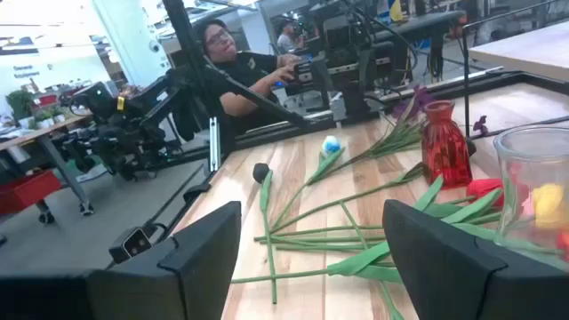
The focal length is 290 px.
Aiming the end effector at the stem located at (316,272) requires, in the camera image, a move down.
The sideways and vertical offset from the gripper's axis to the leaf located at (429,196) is 0.163 m right and 0.105 m down.
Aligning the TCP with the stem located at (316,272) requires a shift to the right.
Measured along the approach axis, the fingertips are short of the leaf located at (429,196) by 0.215 m.
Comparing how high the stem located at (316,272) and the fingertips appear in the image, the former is lower.
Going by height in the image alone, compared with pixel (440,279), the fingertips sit higher.
